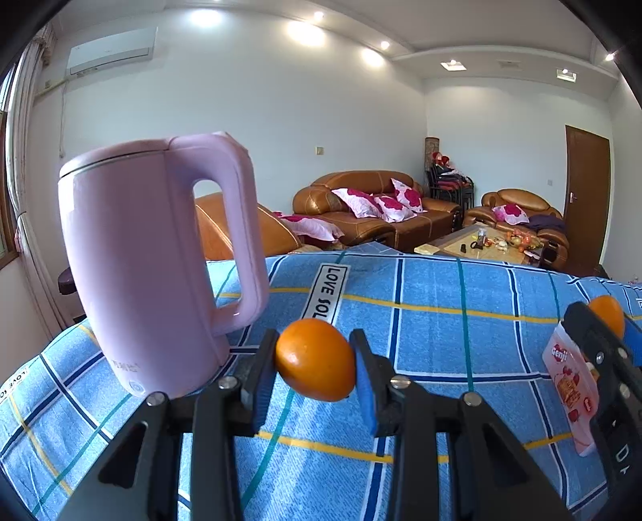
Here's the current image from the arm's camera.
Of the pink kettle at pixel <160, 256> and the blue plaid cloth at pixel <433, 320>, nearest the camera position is the pink kettle.
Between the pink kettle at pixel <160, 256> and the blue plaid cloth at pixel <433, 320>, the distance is 25.5 cm.
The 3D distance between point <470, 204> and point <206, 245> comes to 392.3 cm.
